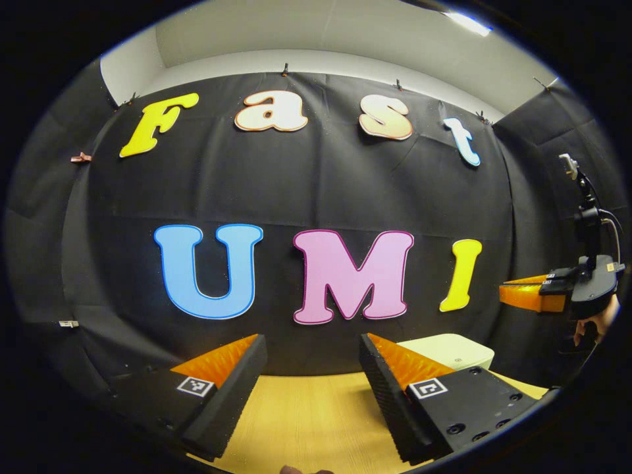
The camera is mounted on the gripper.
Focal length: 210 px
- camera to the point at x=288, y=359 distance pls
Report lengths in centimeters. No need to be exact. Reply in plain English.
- The camera is separated from the point at x=288, y=359 by 57 centimeters.
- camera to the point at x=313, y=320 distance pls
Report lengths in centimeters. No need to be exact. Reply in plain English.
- The camera is separated from the point at x=313, y=320 by 56 centimeters.
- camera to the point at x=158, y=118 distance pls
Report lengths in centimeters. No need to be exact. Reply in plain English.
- The camera is separated from the point at x=158, y=118 by 52 centimeters.
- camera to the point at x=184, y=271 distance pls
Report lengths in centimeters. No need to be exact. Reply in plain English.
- The camera is separated from the point at x=184, y=271 by 50 centimeters.
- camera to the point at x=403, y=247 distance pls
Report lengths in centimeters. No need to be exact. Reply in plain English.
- The camera is separated from the point at x=403, y=247 by 57 centimeters.
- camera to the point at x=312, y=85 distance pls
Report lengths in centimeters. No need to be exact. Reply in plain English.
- The camera is separated from the point at x=312, y=85 by 58 centimeters.
